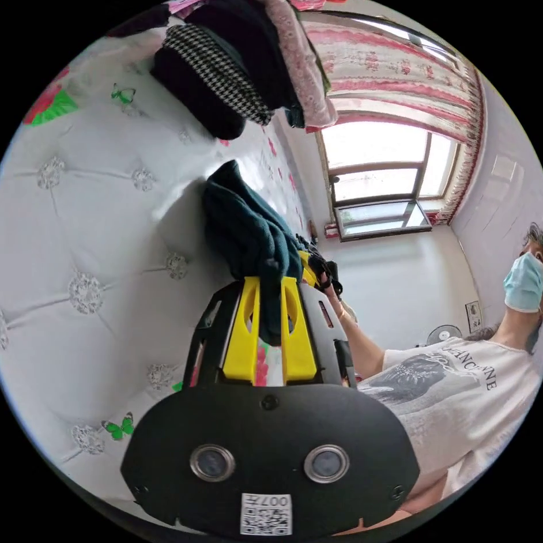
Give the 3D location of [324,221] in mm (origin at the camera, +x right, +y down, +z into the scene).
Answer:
(917, -863, 2643)

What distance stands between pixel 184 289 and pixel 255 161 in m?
0.671

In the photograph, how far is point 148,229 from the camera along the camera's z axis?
0.182 m

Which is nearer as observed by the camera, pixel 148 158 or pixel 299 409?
pixel 299 409

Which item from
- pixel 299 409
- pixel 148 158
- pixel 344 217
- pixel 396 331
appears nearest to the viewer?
pixel 299 409

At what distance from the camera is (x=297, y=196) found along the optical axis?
1.841 metres

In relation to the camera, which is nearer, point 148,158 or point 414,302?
point 148,158

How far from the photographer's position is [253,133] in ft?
2.234

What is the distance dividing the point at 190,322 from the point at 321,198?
2.501 metres

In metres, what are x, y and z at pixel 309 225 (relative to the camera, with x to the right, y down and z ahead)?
(0.640, -0.770, 2.621)

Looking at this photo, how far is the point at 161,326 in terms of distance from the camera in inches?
7.23

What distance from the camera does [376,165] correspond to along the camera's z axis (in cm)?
187.1

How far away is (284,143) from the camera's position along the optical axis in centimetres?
148.2

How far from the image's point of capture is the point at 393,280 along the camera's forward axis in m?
2.212

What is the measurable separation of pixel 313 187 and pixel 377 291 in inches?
73.83

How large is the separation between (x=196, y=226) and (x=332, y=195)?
273.5 cm

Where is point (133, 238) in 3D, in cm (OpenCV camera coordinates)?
(-17.5, -4.2, 15.9)

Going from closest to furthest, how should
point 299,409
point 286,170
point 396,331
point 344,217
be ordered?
point 299,409 → point 286,170 → point 396,331 → point 344,217

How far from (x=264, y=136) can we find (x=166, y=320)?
1211 millimetres

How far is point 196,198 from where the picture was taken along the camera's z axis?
11.00 inches

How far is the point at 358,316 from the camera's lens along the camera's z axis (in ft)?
7.286

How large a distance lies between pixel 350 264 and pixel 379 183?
151.7cm
